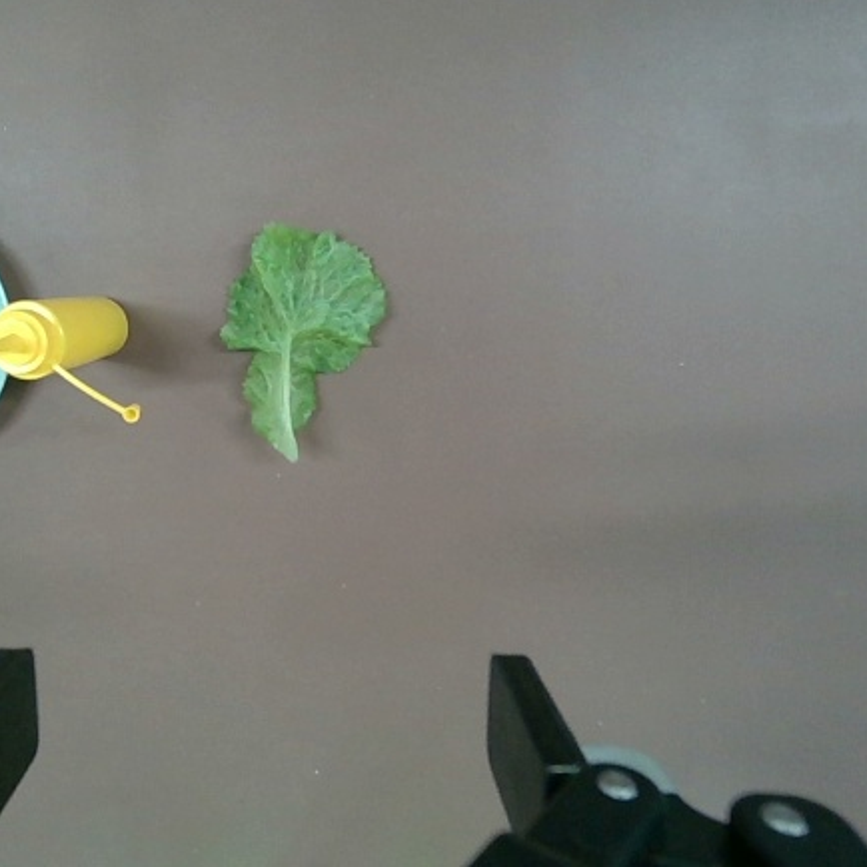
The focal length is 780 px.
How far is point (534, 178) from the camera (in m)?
0.57
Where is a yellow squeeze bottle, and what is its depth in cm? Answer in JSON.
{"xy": [38, 338], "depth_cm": 45.5}
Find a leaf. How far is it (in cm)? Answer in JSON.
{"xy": [308, 302], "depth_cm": 57.3}
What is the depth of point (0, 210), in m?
0.59
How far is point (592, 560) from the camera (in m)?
0.61
